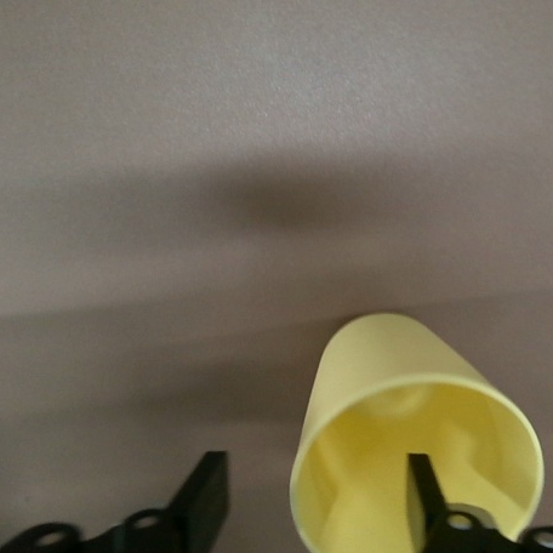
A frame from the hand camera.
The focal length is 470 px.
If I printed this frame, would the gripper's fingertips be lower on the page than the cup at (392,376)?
yes

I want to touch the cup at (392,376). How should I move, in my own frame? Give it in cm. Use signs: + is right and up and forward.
[2.3, 4.1, -2.5]

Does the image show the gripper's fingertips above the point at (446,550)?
yes

